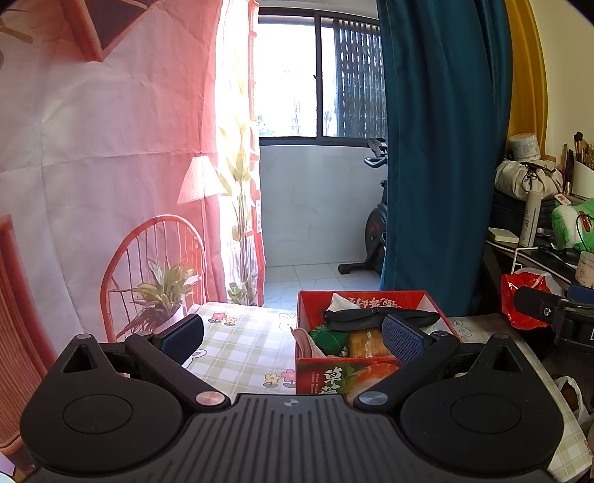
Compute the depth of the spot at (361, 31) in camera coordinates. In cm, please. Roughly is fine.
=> 190 centimetres.
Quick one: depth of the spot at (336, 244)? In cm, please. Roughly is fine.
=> 234 centimetres.
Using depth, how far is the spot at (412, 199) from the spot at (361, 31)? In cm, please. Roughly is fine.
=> 232 centimetres.
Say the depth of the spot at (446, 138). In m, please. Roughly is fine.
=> 0.54 metres.
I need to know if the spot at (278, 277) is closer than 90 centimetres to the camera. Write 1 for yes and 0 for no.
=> 0
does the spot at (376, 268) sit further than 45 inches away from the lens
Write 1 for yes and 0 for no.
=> 1
